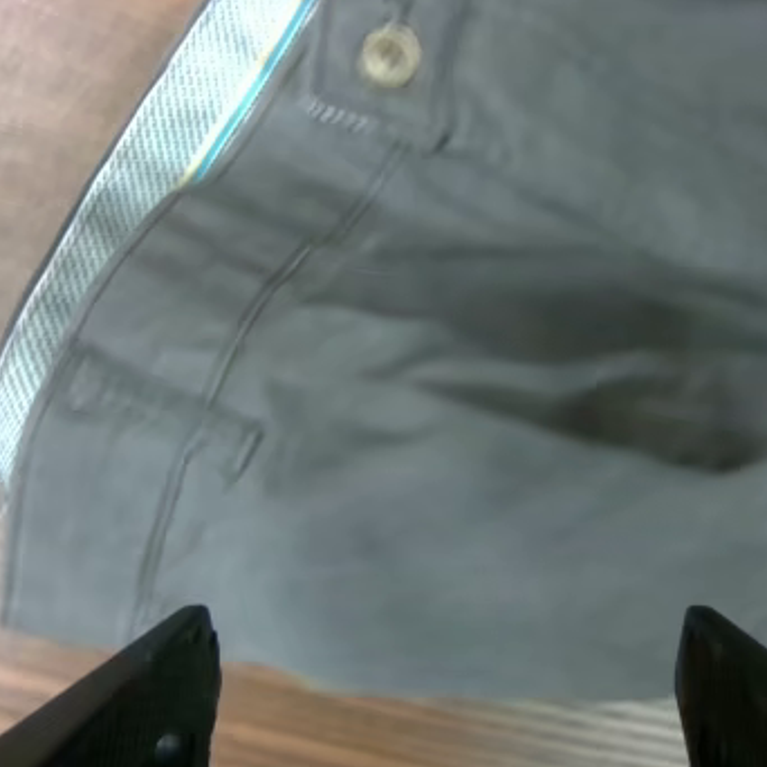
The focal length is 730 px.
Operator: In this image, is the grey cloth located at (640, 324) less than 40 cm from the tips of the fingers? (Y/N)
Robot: Y
